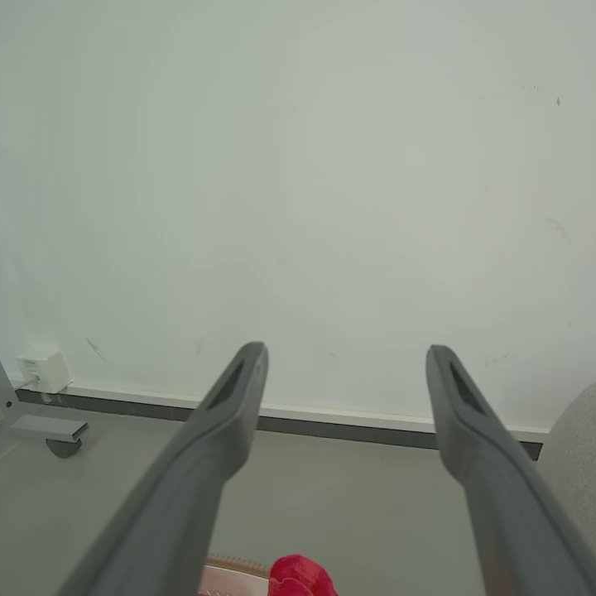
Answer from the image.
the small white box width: 97 millimeters
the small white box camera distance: 860 millimeters
